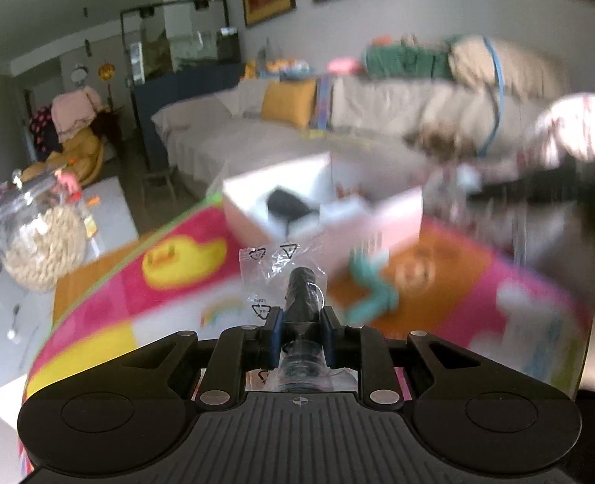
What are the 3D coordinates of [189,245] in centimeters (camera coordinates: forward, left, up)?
(39.2, 15.5, -0.5)

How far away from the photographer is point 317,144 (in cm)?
103.1

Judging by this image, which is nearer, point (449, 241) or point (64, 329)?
point (64, 329)

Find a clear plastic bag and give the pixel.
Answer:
[300,294]

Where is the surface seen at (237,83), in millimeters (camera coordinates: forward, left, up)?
(2084, 493, 1303)

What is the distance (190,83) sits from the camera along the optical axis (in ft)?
6.20

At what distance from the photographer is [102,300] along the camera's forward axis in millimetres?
295

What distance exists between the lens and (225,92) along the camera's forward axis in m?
1.93

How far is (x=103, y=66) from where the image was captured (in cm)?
342.2

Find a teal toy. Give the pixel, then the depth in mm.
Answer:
(384, 298), 258 mm

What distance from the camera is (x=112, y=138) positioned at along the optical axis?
9.755ft

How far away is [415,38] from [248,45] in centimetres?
159.7

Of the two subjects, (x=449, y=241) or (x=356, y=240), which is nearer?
(x=356, y=240)

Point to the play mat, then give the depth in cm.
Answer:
[175,305], 28.8 cm

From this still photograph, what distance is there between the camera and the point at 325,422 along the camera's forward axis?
0.05 metres

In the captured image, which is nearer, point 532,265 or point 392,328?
point 392,328

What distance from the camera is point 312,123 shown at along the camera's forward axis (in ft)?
4.48

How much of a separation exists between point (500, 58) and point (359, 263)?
911mm

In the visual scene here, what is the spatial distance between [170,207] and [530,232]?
179.5cm

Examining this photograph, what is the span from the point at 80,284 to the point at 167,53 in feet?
7.86
